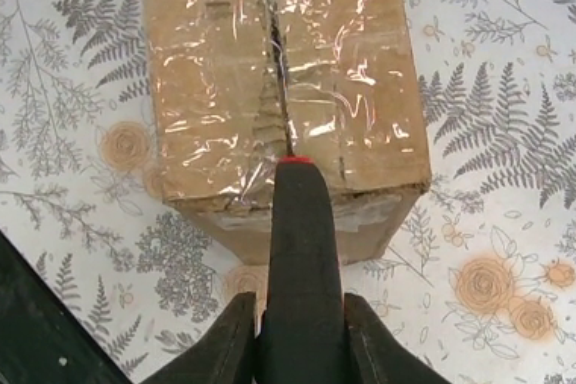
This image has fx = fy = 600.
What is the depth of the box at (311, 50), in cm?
23.8
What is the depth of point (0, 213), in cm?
45.5
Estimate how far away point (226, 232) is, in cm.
27.5
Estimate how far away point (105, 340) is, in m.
0.44
